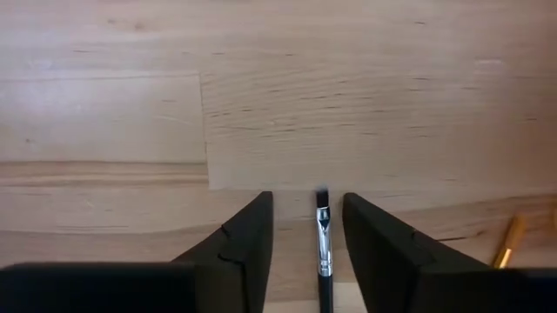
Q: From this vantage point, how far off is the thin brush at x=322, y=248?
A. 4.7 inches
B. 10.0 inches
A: A.
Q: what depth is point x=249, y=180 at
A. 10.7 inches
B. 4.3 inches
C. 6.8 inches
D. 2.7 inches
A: B.
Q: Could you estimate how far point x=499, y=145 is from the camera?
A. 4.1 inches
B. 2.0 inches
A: A.
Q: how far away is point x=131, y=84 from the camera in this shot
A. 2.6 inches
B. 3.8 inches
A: B.
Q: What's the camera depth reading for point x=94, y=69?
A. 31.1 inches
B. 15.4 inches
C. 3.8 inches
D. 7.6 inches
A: C.
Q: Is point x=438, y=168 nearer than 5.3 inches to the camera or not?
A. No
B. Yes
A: B.
